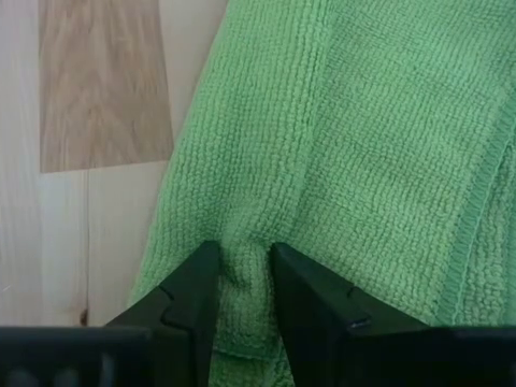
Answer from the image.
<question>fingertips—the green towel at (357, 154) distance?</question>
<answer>51 mm</answer>
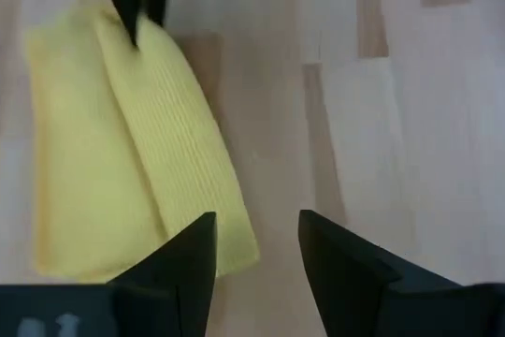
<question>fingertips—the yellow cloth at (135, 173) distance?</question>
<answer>73 mm</answer>
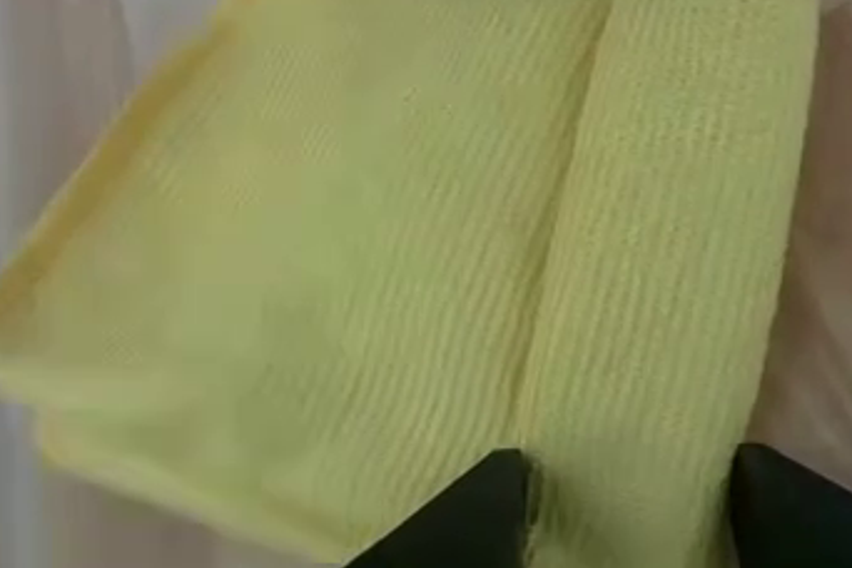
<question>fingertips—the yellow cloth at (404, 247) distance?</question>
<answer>51 mm</answer>
